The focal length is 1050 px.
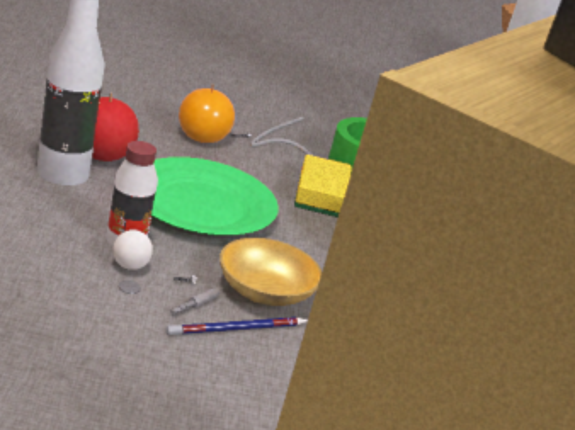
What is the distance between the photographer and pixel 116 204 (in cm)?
107.3

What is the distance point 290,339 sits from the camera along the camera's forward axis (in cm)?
102.0

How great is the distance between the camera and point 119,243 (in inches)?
41.03

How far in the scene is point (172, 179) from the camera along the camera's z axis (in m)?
1.237

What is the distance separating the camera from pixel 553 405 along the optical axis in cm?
40.2

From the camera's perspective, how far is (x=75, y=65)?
3.655ft

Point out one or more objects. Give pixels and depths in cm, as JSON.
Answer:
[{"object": "ball", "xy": [133, 250], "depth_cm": 103.8}, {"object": "bottle", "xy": [74, 89], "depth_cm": 112.5}, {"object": "plate", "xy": [211, 198], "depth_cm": 122.4}, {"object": "bowl", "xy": [269, 271], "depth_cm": 111.1}]
